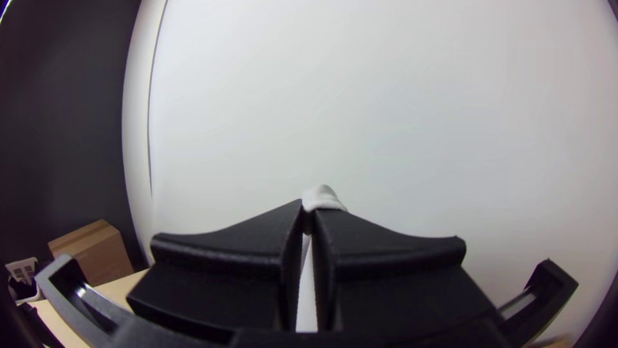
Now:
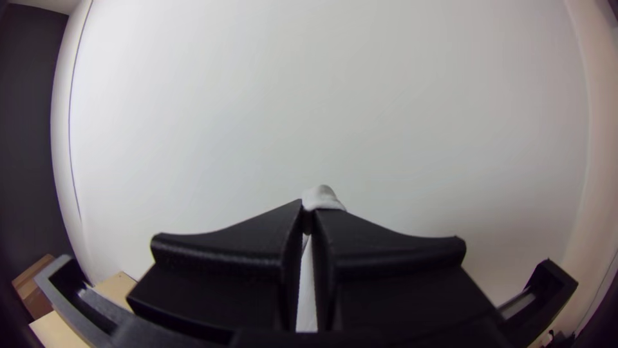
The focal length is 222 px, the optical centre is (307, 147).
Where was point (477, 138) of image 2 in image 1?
[601, 131]
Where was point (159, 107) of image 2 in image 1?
[313, 57]
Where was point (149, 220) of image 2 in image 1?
[272, 192]
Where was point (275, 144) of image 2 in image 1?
[470, 109]
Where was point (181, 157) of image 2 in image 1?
[345, 116]
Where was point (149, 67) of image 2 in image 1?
[293, 15]
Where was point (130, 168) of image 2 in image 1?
[254, 128]
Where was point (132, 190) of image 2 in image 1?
[253, 155]
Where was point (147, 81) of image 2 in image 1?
[292, 29]
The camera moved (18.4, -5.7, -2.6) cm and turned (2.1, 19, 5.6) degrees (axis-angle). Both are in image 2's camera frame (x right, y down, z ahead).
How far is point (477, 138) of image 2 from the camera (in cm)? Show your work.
Match in image 1: (601, 131)
Lens distortion: too large to triangulate
Depth by eye ≈ 29.0 cm
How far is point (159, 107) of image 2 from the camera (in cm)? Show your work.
Match in image 1: (313, 57)
Lens distortion: too large to triangulate
Depth by eye ≈ 38.4 cm
